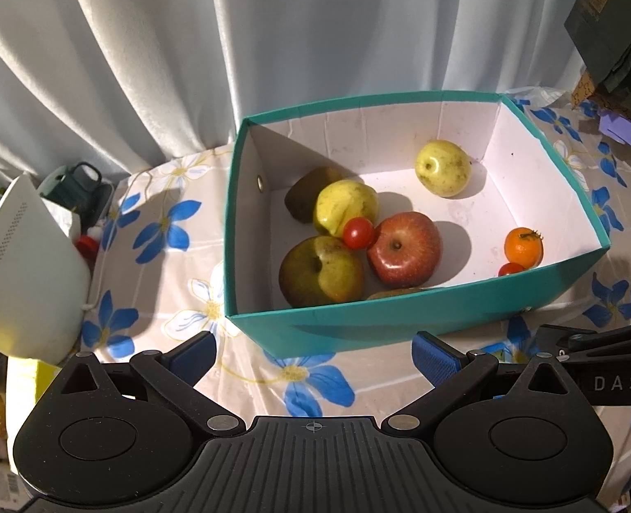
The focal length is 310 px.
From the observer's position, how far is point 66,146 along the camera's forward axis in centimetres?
35.5

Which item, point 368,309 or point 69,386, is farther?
point 368,309

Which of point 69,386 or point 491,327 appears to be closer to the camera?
point 69,386

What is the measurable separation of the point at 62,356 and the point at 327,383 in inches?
13.42

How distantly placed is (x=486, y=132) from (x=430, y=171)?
106mm

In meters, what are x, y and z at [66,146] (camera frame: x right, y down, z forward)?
(-0.408, -0.182, 0.354)

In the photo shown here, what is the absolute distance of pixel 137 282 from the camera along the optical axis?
1.063 feet

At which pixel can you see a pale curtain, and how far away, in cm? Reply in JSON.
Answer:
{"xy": [271, 50], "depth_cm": 32.0}

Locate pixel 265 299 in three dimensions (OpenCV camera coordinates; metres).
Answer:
(-0.043, 0.037, 0.261)

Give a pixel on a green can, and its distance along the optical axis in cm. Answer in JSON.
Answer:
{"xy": [74, 182], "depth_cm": 37.3}

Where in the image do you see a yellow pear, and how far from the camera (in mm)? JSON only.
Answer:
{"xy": [442, 167], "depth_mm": 286}

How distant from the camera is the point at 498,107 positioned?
0.889 feet

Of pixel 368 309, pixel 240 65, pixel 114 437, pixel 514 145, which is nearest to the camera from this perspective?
pixel 114 437

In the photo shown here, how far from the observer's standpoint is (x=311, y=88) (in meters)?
0.39

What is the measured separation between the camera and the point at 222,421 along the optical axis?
0.200ft

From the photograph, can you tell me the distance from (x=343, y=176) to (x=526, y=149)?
0.705 feet

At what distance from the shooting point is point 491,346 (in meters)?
0.23

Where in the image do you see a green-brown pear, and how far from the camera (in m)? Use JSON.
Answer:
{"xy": [320, 272], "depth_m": 0.234}

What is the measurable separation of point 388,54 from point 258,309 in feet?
1.30

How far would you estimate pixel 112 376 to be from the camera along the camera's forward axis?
7.7 cm

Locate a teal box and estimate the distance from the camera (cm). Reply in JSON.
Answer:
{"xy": [394, 321], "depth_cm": 19.3}

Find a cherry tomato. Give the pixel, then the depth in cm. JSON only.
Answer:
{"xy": [358, 234], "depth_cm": 24.9}

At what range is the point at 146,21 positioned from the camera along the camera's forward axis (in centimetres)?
23.2
